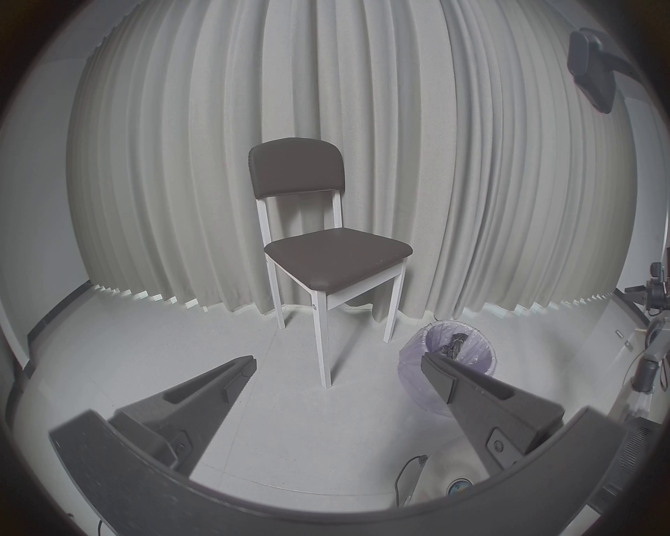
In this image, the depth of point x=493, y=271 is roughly 72.2 cm.
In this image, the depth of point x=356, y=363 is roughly 65.3 cm.
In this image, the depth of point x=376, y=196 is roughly 69.5 cm.
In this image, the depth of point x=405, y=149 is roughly 53.5 cm.
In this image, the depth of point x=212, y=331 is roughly 78.5 cm.
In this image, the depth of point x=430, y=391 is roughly 41.9 cm.
